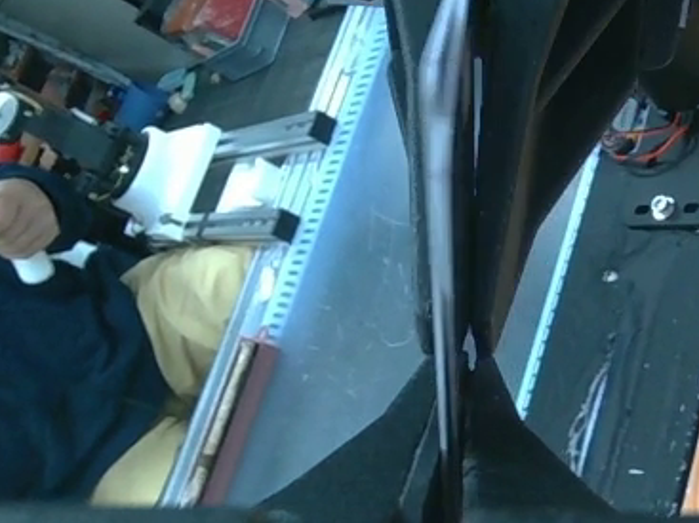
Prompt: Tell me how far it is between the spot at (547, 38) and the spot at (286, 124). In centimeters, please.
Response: 81 cm

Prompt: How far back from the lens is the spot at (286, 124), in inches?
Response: 36 in

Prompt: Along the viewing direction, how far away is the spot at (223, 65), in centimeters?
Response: 397 cm

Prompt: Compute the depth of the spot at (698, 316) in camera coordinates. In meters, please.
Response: 0.41 m

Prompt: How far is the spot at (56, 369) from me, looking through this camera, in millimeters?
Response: 1088 mm

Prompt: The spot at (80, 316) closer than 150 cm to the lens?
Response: yes

